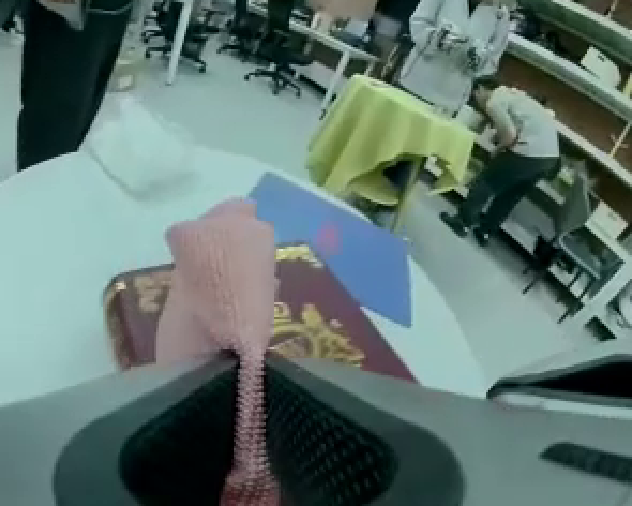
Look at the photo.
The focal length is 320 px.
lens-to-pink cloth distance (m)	0.11
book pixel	(328, 335)
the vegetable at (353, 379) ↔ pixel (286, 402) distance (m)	Vegetable not visible
